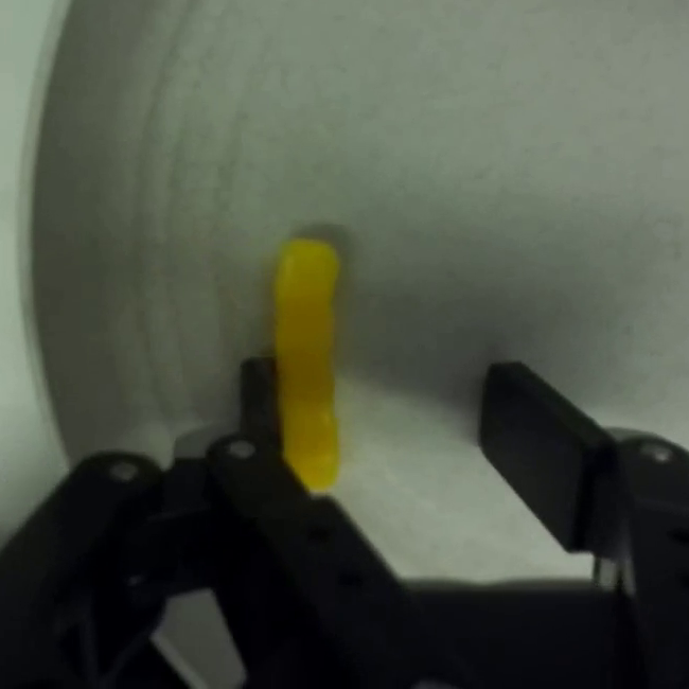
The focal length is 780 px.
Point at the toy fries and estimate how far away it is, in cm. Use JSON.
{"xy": [306, 350], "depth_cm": 16.0}
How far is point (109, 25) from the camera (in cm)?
14.0
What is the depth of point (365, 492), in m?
0.17
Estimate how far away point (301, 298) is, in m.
0.16
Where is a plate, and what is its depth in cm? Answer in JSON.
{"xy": [563, 137], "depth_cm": 15.9}
